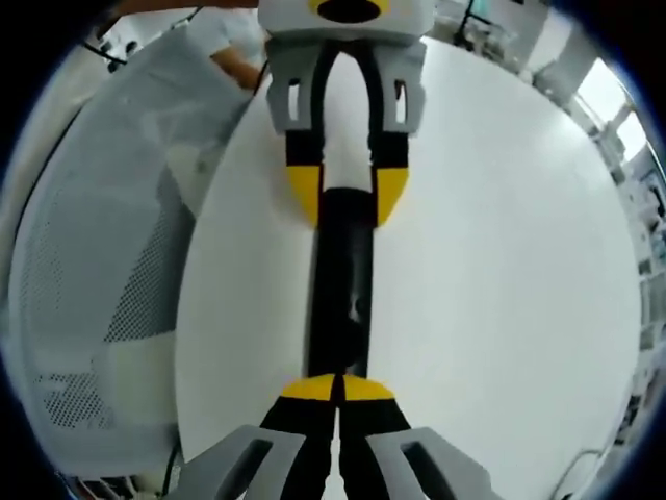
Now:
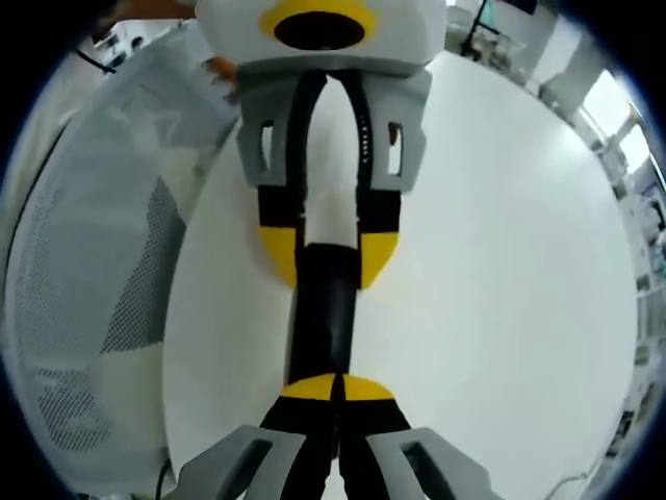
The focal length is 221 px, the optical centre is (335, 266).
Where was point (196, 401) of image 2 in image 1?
[212, 355]
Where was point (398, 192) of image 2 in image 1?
[405, 134]
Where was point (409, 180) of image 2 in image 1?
[413, 126]
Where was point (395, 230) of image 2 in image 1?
[406, 166]
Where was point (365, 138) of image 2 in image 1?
[376, 91]
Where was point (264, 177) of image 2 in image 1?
[292, 124]
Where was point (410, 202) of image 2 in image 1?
[414, 158]
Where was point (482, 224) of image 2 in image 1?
[479, 178]
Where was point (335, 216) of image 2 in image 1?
[349, 168]
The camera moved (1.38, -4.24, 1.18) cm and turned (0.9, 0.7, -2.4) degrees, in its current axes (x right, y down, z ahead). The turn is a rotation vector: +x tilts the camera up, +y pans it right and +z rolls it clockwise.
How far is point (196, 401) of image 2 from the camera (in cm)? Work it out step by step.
In image 1: (212, 355)
Lens distortion: too large to triangulate
Depth by eye ≈ 12.6 cm
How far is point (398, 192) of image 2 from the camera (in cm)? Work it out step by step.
In image 1: (405, 134)
Lens distortion: too large to triangulate
Depth by eye ≈ 10.2 cm
